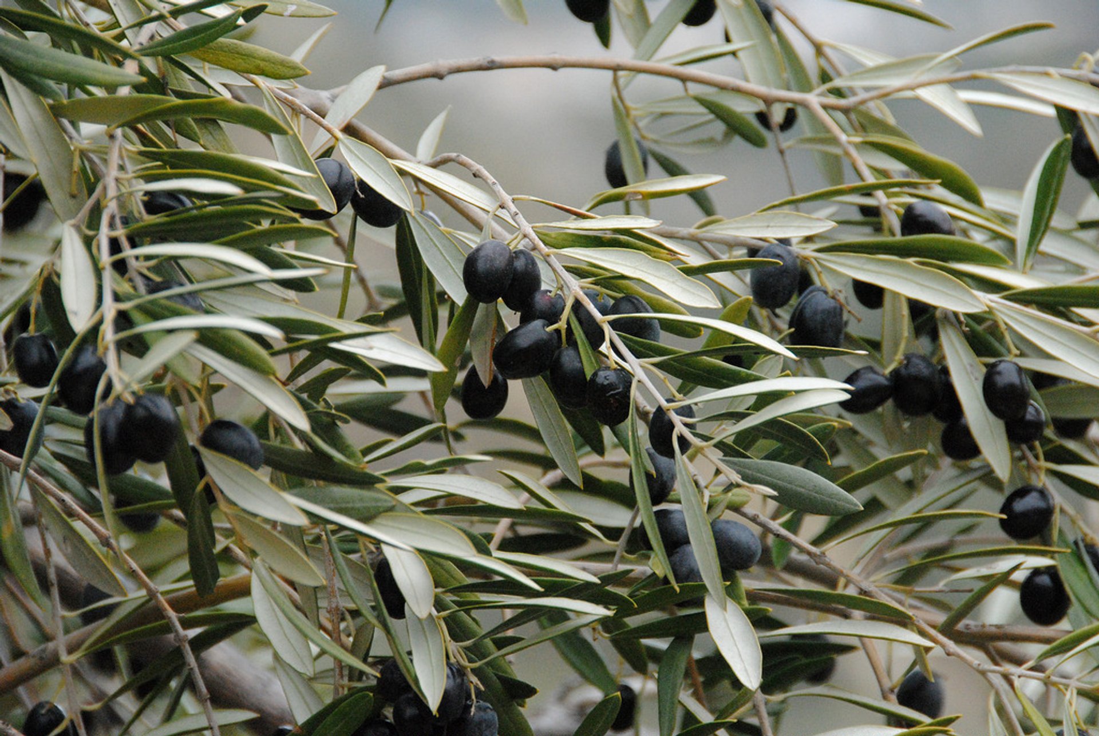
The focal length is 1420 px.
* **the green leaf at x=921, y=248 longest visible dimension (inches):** 2.4
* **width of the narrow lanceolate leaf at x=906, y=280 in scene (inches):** 0.4
